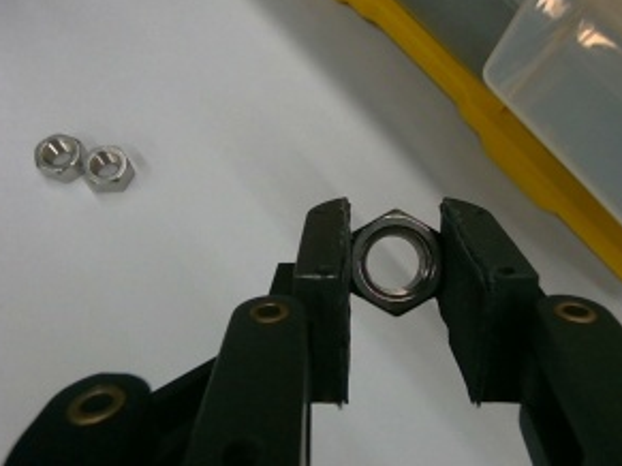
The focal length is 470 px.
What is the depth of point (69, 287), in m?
0.218
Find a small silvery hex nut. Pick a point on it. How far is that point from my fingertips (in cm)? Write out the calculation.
Where the fingertips would meet: pixel (392, 236), depth ≈ 11.2 cm
Small silvery hex nut: pixel (58, 154), depth ≈ 23.8 cm
Ahead = object depth - fingertip depth = 23.8 - 11.2 = 12.6 cm
Right of the fingertips ≈ -16.2 cm
Down from the fingertips ≈ -3.4 cm
Total distance = √(ahead² + right² + down²) = √(12.6² + (-16.2)² + (-3.4)²) = 20.8 cm
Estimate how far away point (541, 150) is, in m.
0.264
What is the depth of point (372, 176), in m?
0.269
